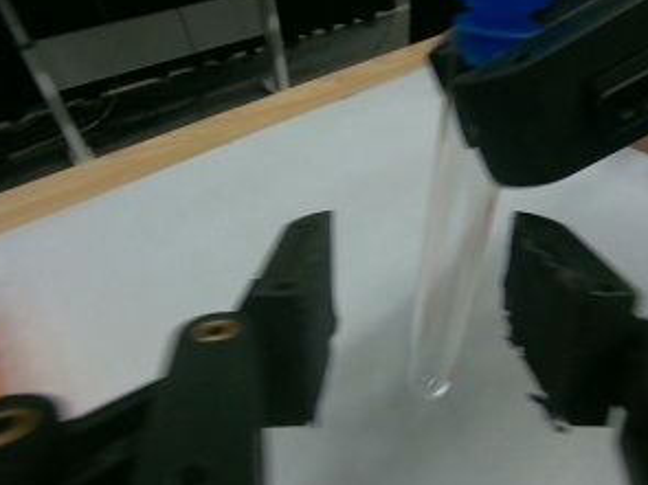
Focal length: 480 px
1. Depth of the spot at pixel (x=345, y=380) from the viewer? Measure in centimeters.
23.0 cm
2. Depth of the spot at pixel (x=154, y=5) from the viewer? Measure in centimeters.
168.1 cm
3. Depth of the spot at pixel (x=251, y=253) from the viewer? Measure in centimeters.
30.6 cm
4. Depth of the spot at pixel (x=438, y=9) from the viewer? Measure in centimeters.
135.4 cm
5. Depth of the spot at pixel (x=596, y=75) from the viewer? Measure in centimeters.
7.3 cm
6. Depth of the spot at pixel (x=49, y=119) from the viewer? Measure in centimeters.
194.5 cm
